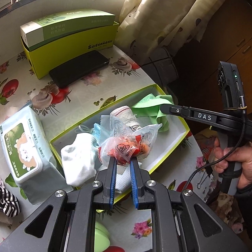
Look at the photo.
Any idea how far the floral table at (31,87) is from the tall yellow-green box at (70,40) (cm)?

15.5 cm

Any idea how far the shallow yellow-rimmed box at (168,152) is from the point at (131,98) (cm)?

14.7 cm

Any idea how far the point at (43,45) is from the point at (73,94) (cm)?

14.6 cm

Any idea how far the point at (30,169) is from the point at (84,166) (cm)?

8.6 cm

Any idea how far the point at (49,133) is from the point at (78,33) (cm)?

25.0 cm

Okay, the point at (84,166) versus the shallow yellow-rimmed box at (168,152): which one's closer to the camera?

The point at (84,166)

